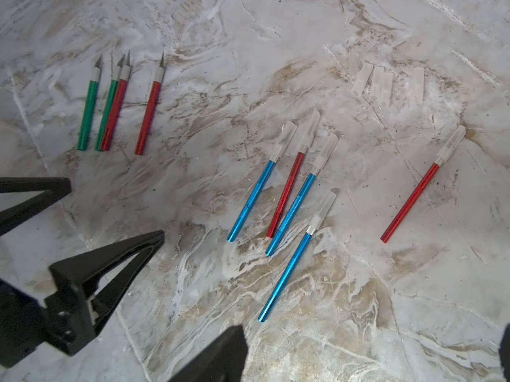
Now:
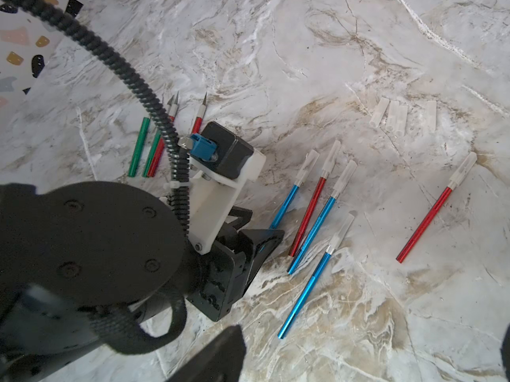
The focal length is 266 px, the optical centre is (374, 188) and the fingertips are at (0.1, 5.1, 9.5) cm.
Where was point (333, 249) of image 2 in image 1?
[314, 230]
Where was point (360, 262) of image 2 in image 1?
[343, 243]
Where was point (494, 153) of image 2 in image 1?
[483, 127]
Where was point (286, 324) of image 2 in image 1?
[266, 307]
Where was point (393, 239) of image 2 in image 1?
[378, 218]
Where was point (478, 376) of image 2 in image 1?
[460, 351]
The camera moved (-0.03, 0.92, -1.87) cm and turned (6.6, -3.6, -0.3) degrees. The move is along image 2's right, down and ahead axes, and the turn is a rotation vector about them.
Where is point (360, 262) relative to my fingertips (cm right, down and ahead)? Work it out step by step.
In image 1: (343, 243)
Lens distortion: small, but non-square pixels can throw off triangulation
Estimated depth ≈ 29.4 cm
Right of the camera ≈ -1.5 cm
Down from the camera ≈ 7.6 cm
From the fingertips = (right, down, depth) − fingertips = (-1.5, 7.6, 29.4) − (0.1, 5.1, 9.5) = (-1.6, 2.5, 19.9) cm
Between the fingers? no
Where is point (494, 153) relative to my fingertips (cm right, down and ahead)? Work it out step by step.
In image 1: (483, 127)
Lens distortion: small
Without the rotation = (483, 127) rotated by (-6.6, 3.6, 0.3) degrees = (501, 158)
Shift in x = 501 − 494 = 7 px, too small to triangulate
Estimated depth ≈ 30.6 cm
Right of the camera ≈ 13.9 cm
Down from the camera ≈ -3.8 cm
From the fingertips = (right, down, depth) − fingertips = (13.9, -3.8, 30.6) − (0.1, 5.1, 9.5) = (13.8, -8.9, 21.1) cm
Between the fingers? no
